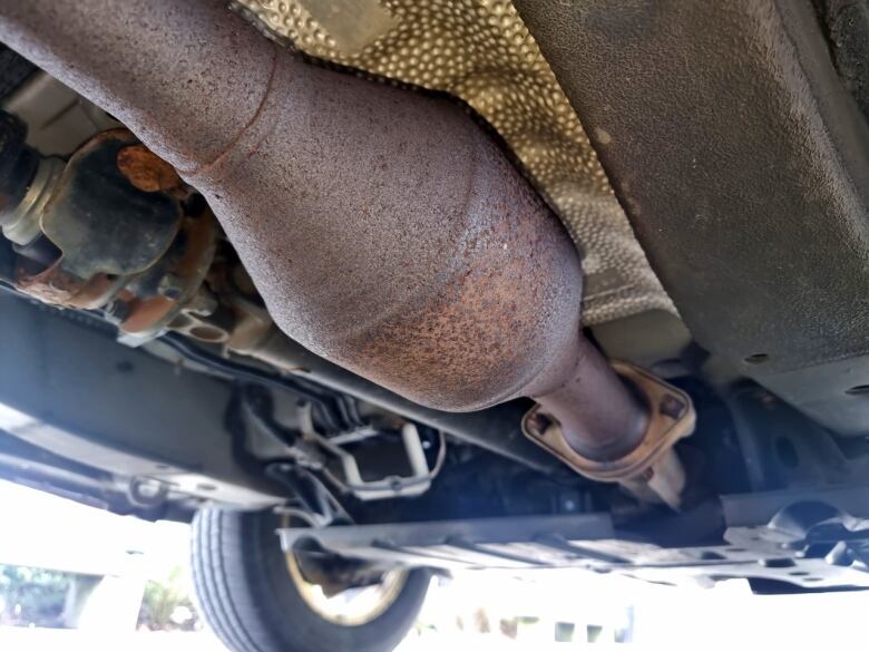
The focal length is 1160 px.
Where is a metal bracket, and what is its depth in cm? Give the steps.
Pixel: (647, 456)
Endpoints: (523, 431), (690, 434)
Span in the image = sqrt((690 - 523)^2 + (434 - 431)^2) = 167 px
Physical span: about 11.5 cm
Distance from the camera = focal length * physical span / span in the image = 1160 * 11.5 / 167 = 79.9 cm
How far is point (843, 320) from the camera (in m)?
0.624
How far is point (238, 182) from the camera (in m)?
0.520
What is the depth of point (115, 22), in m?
0.474
